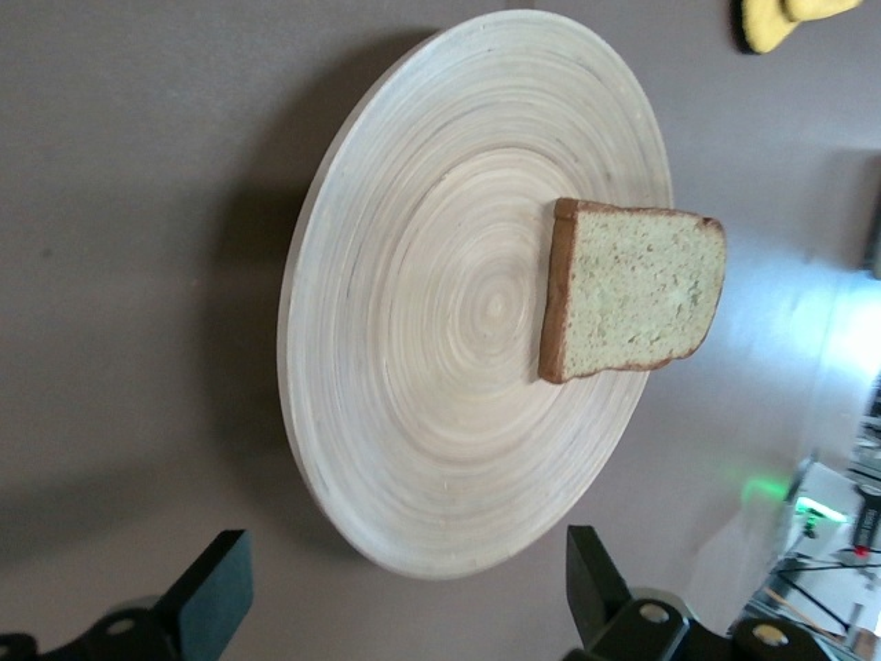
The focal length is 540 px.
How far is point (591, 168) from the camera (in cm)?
32.5
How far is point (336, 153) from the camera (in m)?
0.189
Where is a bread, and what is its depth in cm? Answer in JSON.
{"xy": [638, 274], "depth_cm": 34.6}
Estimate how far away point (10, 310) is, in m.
0.166
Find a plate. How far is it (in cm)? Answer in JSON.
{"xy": [442, 457], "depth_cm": 30.1}
